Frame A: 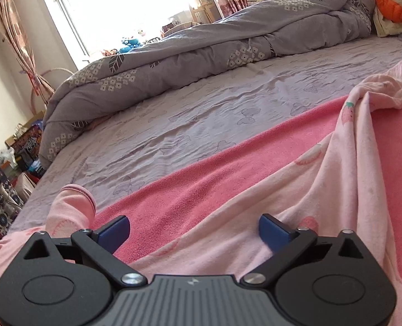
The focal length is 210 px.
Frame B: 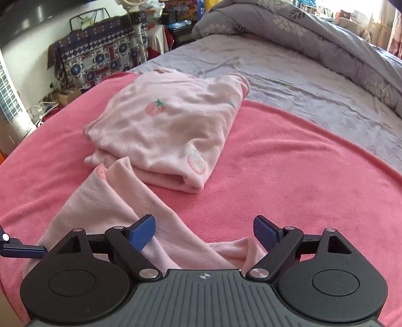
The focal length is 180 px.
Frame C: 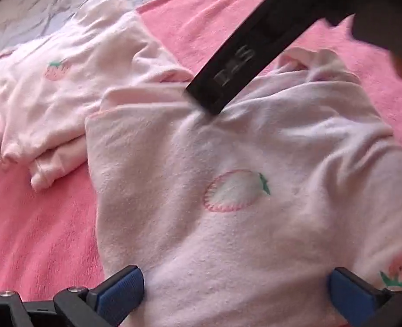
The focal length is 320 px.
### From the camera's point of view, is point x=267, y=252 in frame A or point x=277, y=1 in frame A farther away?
Point x=277, y=1 in frame A

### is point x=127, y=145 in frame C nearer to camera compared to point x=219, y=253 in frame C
No

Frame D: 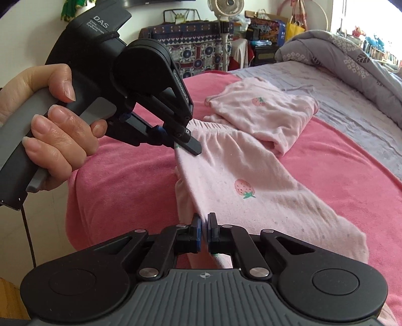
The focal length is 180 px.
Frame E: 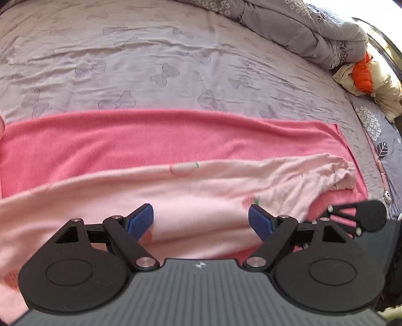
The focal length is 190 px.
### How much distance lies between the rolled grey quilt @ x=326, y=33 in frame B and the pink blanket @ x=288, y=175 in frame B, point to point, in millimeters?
711 millimetres

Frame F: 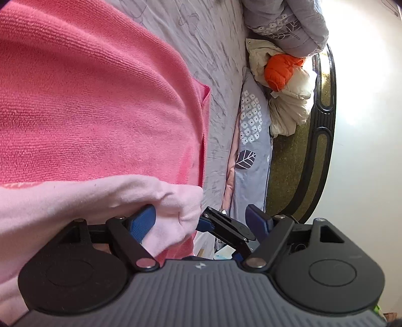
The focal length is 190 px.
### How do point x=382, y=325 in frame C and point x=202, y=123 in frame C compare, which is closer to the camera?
Point x=382, y=325 in frame C

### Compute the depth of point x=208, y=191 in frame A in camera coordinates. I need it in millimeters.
197 millimetres

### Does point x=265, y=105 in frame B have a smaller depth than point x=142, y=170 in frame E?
No

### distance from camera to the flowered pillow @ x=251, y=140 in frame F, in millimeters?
629 millimetres

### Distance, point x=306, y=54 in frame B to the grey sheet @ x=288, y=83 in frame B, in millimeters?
341 millimetres

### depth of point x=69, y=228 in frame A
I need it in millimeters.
150 millimetres

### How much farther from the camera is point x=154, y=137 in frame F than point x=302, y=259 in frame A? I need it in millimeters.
77 millimetres

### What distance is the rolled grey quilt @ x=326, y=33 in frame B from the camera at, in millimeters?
473 millimetres

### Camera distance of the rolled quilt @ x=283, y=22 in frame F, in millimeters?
461 millimetres

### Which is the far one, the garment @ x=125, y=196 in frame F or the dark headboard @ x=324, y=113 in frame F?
The dark headboard

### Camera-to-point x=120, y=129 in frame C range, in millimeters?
198 millimetres

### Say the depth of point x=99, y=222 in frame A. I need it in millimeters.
218 millimetres

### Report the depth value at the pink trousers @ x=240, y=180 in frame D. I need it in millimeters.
207 millimetres

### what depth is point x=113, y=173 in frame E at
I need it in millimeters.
176 millimetres

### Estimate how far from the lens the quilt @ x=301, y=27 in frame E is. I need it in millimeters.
512 millimetres

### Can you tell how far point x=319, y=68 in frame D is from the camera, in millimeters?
764 millimetres

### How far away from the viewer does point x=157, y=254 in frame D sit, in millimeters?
68 millimetres

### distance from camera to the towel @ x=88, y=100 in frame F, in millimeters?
76 millimetres

